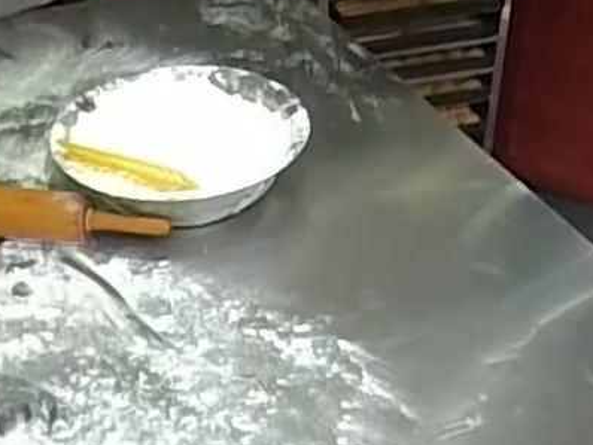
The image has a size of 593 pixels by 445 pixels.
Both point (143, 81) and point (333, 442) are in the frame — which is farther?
point (143, 81)

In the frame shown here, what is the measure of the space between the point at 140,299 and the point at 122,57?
1.780ft

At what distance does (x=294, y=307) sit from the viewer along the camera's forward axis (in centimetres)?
88.9

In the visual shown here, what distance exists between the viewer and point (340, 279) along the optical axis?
3.499 ft

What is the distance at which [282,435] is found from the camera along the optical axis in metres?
0.76

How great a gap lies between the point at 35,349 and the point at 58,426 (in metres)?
0.10

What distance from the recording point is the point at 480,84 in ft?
7.52

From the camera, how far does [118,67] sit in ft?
4.33

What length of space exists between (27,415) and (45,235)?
24.6 centimetres

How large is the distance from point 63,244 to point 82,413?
243mm

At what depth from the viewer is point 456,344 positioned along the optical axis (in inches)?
33.60

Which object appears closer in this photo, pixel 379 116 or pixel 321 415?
pixel 321 415

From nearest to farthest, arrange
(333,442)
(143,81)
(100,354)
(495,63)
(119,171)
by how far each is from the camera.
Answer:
1. (333,442)
2. (100,354)
3. (119,171)
4. (143,81)
5. (495,63)

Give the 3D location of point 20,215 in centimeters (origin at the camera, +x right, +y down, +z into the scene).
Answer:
(-29.7, -0.8, 97.2)

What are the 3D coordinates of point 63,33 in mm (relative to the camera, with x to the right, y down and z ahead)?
(-372, -302, 1432)

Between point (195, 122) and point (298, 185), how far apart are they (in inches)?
6.92

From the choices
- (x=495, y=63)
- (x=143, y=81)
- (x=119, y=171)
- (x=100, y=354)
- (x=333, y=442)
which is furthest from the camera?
(x=495, y=63)

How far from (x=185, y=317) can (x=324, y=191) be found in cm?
36.4

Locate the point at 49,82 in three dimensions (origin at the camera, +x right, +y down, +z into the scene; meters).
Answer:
(-0.353, -0.201, 1.288)

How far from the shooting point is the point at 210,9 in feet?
4.93

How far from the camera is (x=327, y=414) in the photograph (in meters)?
0.78

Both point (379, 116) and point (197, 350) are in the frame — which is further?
point (379, 116)

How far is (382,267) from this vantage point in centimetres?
107.2
